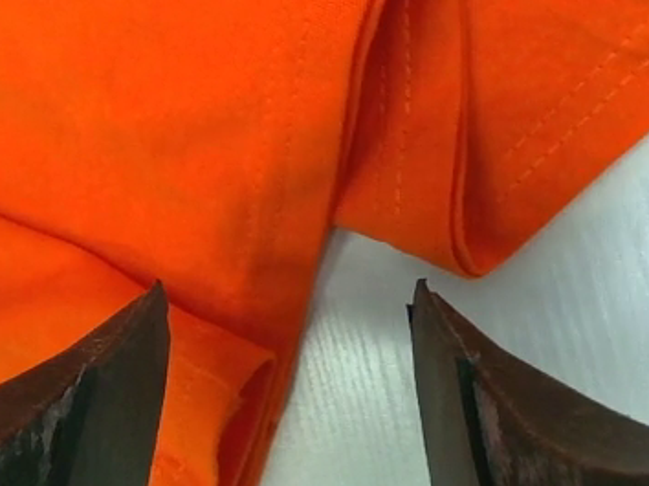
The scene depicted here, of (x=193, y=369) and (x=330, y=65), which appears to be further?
(x=193, y=369)

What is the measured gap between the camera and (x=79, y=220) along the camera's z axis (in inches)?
7.49

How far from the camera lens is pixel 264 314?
177 millimetres

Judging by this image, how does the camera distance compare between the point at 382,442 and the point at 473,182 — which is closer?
the point at 473,182

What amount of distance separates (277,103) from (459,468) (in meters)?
0.088

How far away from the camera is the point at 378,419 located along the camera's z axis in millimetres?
180

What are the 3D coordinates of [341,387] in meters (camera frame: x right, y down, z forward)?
(0.004, 0.036, 0.181)

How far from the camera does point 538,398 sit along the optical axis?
92mm

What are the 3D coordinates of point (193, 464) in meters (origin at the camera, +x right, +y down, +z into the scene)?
(-0.032, 0.054, 0.176)

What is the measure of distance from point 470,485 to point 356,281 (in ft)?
0.264

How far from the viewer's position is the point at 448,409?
11.4 cm

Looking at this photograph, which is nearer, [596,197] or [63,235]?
[596,197]

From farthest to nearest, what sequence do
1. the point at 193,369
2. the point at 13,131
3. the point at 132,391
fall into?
the point at 13,131
the point at 193,369
the point at 132,391

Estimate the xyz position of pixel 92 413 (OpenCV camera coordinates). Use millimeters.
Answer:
(-32, 23, 100)

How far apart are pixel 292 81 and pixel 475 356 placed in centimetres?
7.6

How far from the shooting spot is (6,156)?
0.193 m

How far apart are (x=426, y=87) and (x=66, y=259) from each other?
0.350 ft

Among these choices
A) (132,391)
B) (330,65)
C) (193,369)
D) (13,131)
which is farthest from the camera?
(13,131)

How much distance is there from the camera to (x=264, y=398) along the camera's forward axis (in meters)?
0.180

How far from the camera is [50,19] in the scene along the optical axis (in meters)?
0.178

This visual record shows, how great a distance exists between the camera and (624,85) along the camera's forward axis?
0.463ft

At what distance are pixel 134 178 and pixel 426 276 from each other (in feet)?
0.250

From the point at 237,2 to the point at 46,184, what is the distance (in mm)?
74
